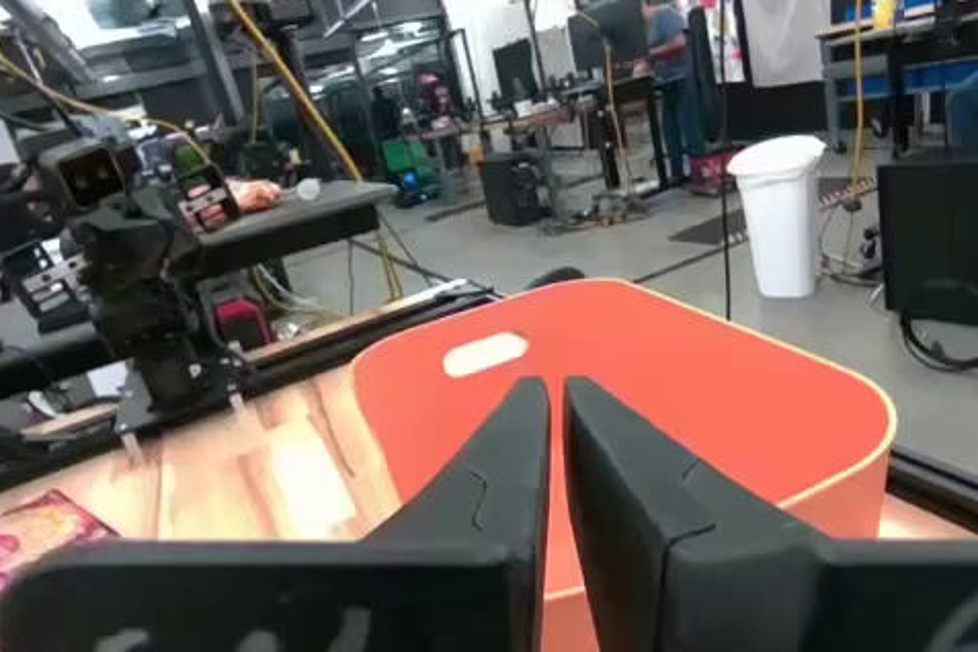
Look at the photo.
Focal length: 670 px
[request] how far the orange tub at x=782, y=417 from gripper fingers
I need it in centimeters. Round it. Spell it out.
[reply] Twenty-three centimetres.
